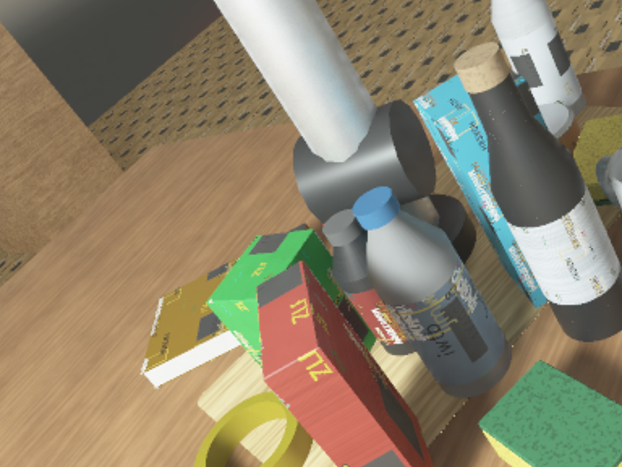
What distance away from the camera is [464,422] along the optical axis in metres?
0.54

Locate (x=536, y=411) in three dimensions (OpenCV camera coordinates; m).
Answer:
(0.144, 0.113, 0.464)

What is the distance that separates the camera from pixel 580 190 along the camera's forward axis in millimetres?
472

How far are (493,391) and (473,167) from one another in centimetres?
16.8

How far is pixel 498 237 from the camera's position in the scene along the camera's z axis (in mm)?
553

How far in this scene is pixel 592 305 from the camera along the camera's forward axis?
508mm

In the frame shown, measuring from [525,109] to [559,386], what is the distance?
0.18 meters

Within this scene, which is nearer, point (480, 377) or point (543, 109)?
point (480, 377)

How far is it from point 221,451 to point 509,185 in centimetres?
34.7

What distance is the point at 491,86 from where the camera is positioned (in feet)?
1.44

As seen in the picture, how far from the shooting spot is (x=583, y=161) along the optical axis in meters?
0.66

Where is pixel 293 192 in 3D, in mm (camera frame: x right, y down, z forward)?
(-20, -56, 1005)

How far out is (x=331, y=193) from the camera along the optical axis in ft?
2.13

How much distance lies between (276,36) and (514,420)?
33.2cm

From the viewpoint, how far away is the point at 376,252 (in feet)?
1.66
